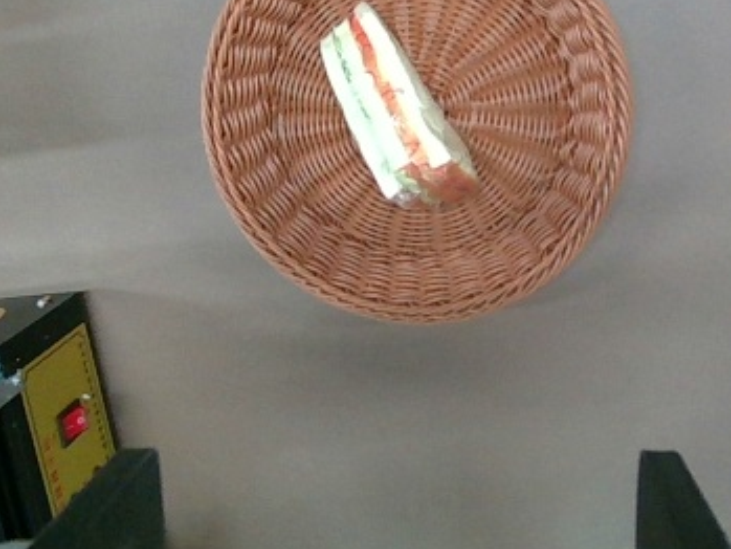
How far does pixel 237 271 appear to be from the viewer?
65.6cm

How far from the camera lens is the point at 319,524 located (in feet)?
2.35

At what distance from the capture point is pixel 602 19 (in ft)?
1.64

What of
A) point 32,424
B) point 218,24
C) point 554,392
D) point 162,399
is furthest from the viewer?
point 162,399

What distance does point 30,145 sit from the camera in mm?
649

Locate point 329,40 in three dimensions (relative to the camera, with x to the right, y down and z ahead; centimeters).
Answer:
(-2.4, -16.1, 55.4)

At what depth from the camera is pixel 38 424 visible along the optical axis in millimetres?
597

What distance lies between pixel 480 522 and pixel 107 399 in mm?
325

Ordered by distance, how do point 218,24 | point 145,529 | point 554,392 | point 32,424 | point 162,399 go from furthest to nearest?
1. point 162,399
2. point 554,392
3. point 32,424
4. point 218,24
5. point 145,529

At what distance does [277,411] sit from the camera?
69.0 cm

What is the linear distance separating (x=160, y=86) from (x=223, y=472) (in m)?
0.32

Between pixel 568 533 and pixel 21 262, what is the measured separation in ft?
1.63

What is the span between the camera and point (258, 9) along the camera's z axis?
0.55m

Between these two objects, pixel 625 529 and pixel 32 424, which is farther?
pixel 625 529

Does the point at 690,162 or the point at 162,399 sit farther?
the point at 162,399

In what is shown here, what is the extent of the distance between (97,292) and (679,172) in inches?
18.28

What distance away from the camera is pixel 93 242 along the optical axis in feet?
2.19

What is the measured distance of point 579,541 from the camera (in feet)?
2.25

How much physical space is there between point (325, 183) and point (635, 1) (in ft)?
0.86

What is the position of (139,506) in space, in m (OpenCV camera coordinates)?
(-0.038, 0.039, 0.149)

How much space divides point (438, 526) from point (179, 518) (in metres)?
0.22

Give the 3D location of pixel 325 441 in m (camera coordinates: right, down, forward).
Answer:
(-0.030, 0.136, 0.692)

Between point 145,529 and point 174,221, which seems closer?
point 145,529
